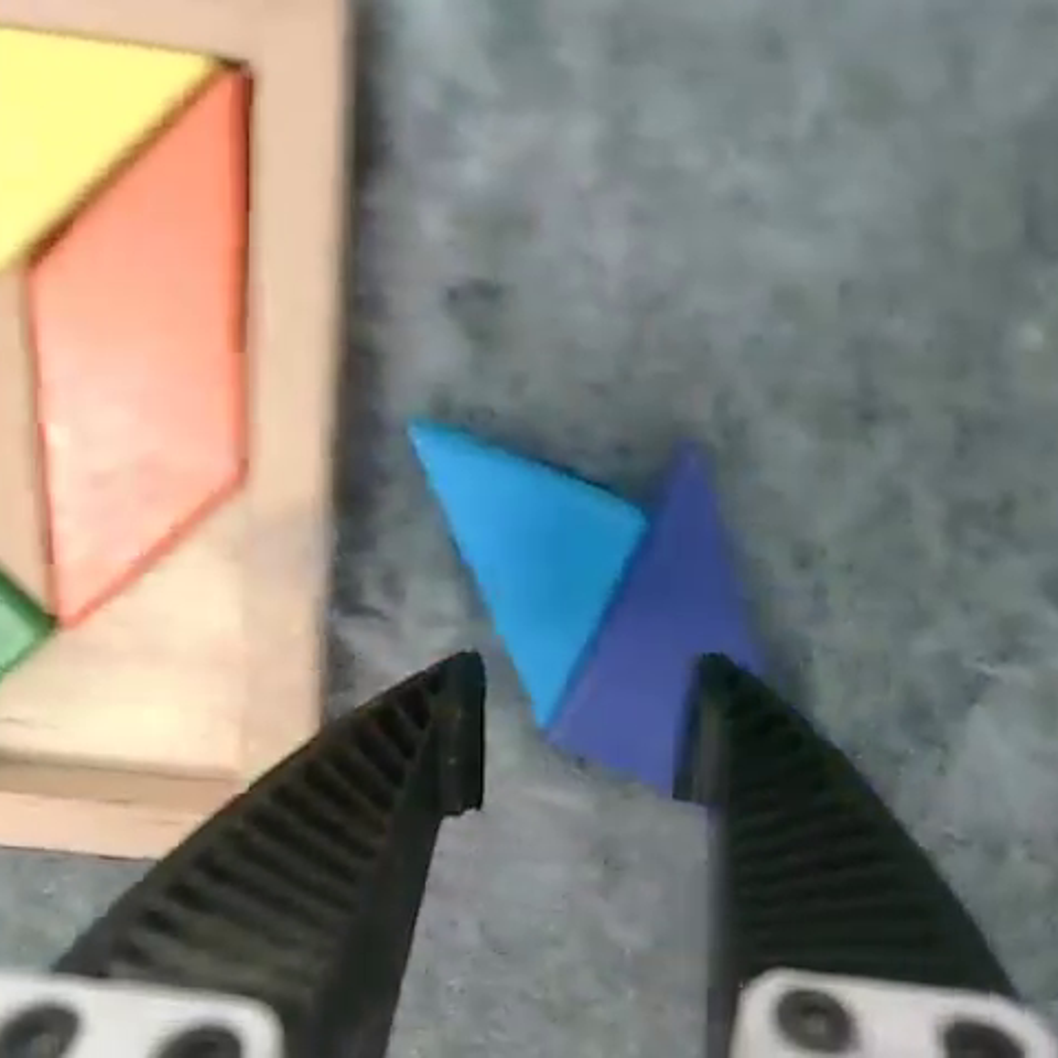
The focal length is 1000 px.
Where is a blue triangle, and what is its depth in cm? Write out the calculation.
Location: (543, 538)
Opposite edges: (475, 576), (632, 505)
Span in the image = sqrt((632 - 475)**2 + (576 - 505)**2) = 172 px
Actual span ~ 2.3 cm
Depth = focal length * actual span / span in the image = 1000 * 2.3 / 172 = 13.4 cm
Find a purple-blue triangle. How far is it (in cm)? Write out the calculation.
Location: (679, 607)
Opposite edges: (616, 593), (764, 662)
Span in the image = sqrt((764 - 616)**2 + (662 - 593)**2) = 163 px
Actual span ~ 2.4 cm
Depth = focal length * actual span / span in the image = 1000 * 2.4 / 163 = 14.7 cm
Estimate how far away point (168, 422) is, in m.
0.128
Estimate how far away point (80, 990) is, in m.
0.073
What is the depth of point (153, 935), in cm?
8.0
